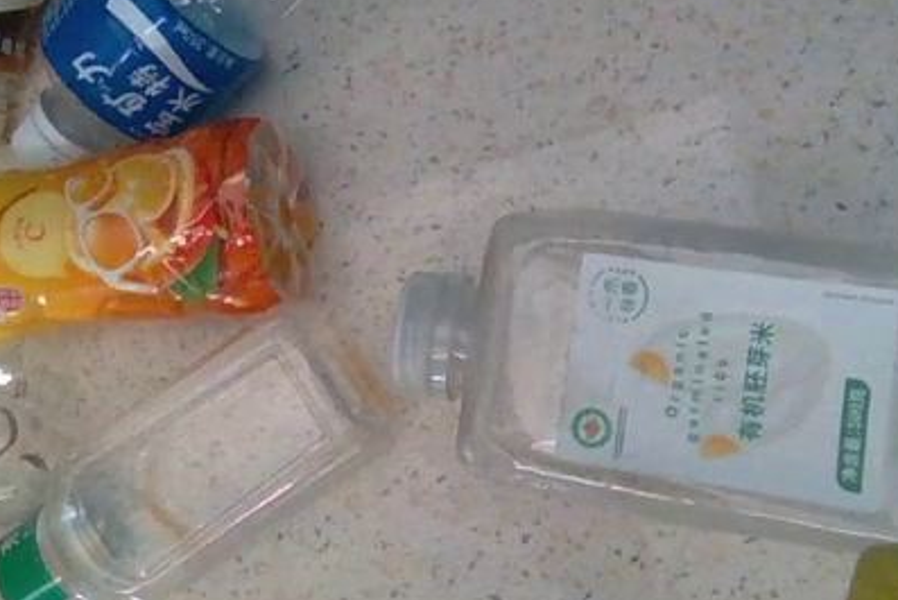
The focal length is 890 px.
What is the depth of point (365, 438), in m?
0.26
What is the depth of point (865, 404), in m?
0.24
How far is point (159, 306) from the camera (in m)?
0.29
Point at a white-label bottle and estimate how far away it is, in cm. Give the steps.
Position in the image: (727, 376)
Opposite edges: (703, 525), (747, 230)
Size in the image = sqrt((747 - 703)**2 + (525 - 230)**2) = 298 px
Physical size ~ 8.3 cm
Distance from the camera = focal length * physical size / size in the image = 890 * 8.3 / 298 = 24.8 cm
